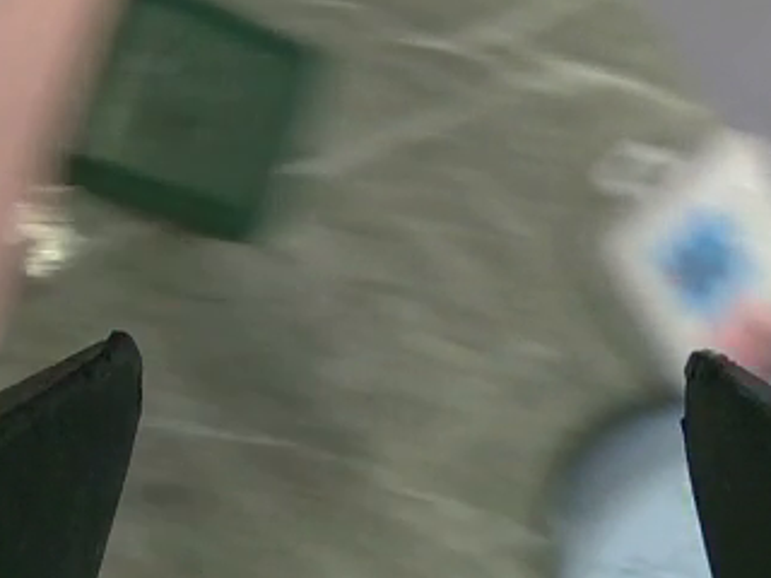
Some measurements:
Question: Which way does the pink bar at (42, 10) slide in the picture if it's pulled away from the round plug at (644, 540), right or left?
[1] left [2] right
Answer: 1

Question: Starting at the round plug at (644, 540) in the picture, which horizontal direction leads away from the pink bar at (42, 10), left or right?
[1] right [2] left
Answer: 1

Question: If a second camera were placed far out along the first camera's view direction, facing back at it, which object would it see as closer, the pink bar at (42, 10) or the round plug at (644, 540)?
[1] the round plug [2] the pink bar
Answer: 1

